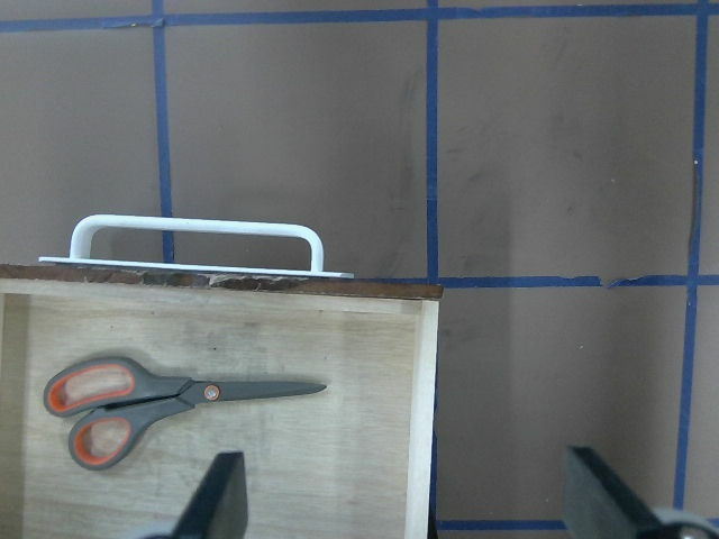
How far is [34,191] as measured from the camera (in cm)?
48.1

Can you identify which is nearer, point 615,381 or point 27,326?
point 27,326

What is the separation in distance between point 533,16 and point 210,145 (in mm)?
311

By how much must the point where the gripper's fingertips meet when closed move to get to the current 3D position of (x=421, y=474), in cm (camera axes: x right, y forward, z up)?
(2.7, 19.4, -8.2)

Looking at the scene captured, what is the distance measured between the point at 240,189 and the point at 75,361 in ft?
0.651

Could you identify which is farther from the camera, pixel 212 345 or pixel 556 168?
pixel 556 168

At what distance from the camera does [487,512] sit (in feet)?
1.660

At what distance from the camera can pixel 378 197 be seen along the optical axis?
47.7 cm

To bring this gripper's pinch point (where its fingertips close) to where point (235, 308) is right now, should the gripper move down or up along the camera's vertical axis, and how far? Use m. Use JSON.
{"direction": "up", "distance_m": 0.030}

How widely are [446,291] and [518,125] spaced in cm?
16.4

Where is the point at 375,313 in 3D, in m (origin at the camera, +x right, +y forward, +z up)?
(0.007, 0.374, -0.034)

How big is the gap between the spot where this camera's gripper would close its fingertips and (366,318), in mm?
216

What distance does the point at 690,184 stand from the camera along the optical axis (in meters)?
0.471

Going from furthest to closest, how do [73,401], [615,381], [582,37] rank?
[615,381] → [582,37] → [73,401]

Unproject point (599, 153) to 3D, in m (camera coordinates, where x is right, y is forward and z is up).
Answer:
(0.211, 0.469, 0.102)

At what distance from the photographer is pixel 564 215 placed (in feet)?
1.560

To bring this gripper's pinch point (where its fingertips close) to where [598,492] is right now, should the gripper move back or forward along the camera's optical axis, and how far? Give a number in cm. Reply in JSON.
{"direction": "back", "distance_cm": 3.6}

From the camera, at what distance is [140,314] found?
1.231 feet

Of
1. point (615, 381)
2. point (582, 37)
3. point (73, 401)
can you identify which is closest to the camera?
point (73, 401)

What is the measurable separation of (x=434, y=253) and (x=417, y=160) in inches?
3.41

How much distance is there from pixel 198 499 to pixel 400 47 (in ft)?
1.412

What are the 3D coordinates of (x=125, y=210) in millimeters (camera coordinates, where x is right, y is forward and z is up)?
(-224, 482, 52)

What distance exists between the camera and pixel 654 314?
483 mm

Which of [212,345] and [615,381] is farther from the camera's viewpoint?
[615,381]

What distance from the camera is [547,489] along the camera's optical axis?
50.2 centimetres

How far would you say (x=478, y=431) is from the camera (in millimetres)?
498
